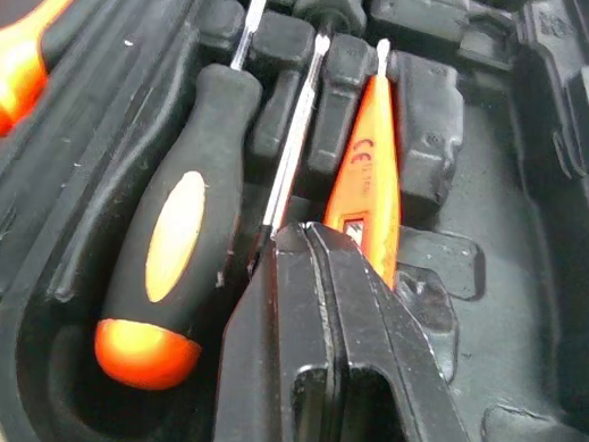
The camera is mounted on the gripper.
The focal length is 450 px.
1. Compare the depth of the point at [490, 117] and the point at [153, 168]. Which is farther?
The point at [490, 117].
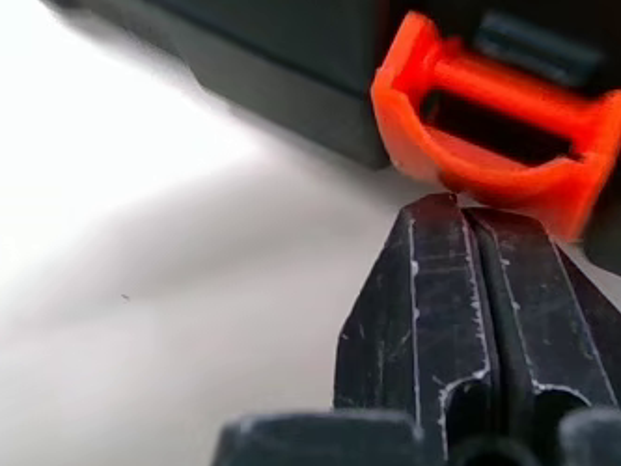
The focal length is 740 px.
2. Compare the depth of the point at [124, 332] and the point at [530, 43]. Which is farther?
The point at [124, 332].
